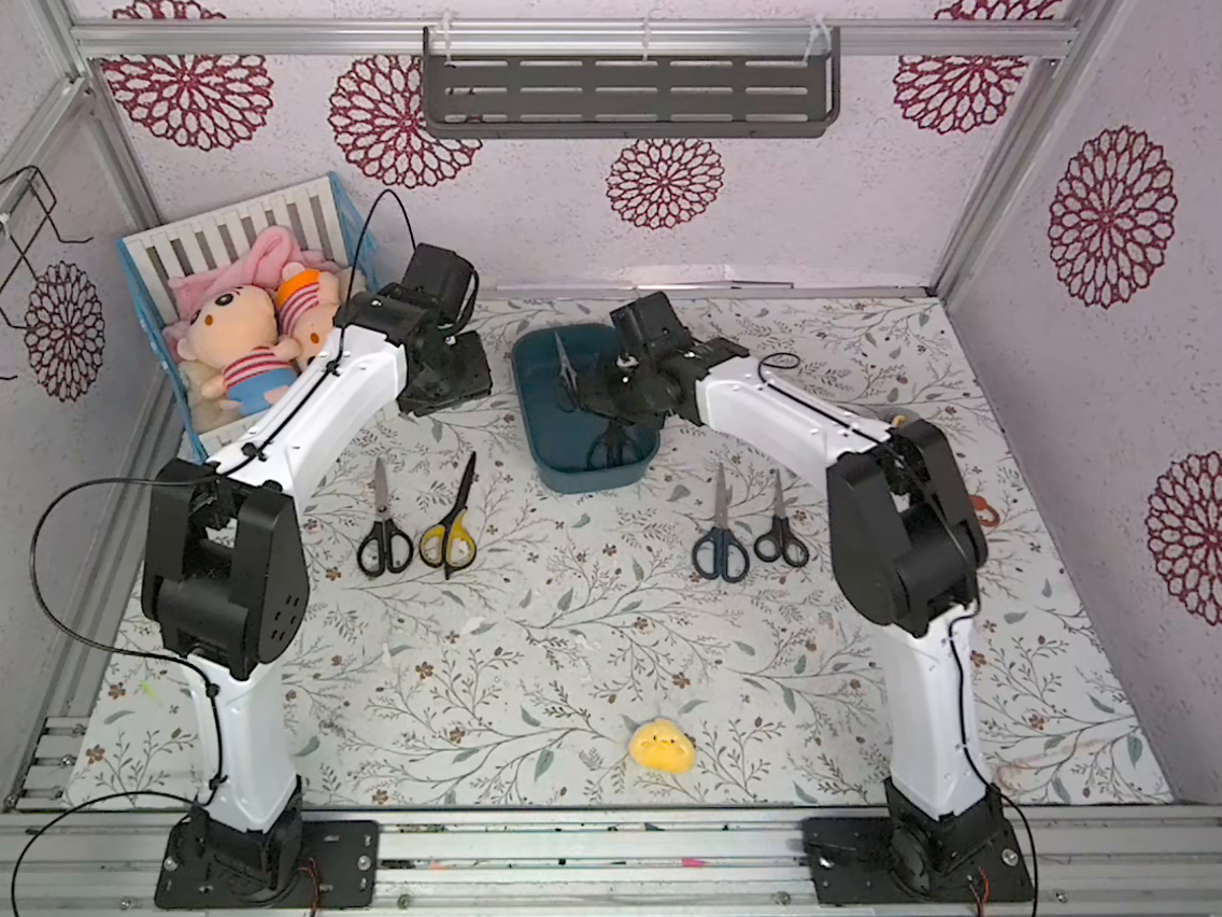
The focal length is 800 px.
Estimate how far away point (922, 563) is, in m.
0.566
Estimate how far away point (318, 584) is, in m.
0.942
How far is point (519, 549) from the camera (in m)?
0.972
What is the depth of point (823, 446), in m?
0.601
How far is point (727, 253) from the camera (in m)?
1.266
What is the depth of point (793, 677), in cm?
87.1
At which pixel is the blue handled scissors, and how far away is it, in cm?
(718, 553), 96.2 cm
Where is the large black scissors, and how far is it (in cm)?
(386, 547), 96.8 cm
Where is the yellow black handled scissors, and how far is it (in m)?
(450, 544), 0.967 m
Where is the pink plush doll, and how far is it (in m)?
(224, 320), 0.985 m
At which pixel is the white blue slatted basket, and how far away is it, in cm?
(235, 299), 99.5 cm
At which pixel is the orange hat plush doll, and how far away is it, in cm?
(308, 300), 104.2 cm
